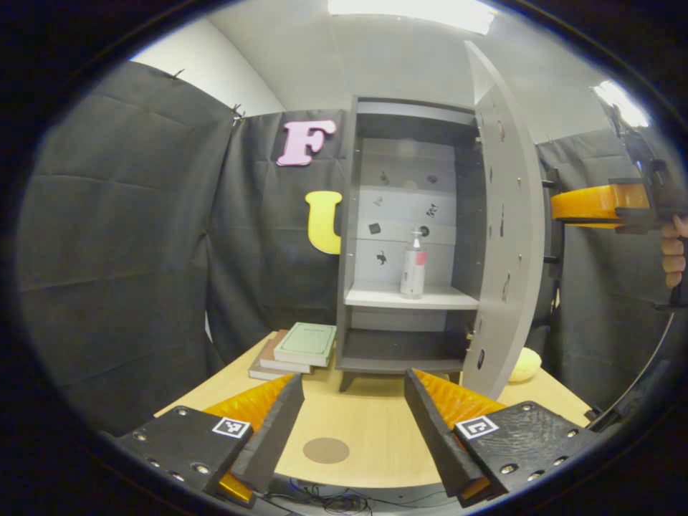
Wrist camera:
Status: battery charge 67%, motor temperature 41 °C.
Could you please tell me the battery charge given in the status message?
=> It is 67%.
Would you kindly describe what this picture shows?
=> A fisheye view over a gripper's two jaws shows a grey cabinet with a bottle on its shelf, standing on a wooden table beside some stacked books, with dark curtains and large letters behind.
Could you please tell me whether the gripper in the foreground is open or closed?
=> The gripper in the foreground is open.
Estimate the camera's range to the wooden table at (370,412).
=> 494 millimetres.
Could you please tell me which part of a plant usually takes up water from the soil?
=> The roots usually take up water from the soil.
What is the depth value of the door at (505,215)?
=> 360 millimetres or so.
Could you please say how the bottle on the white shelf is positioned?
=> The bottle is standing upright.
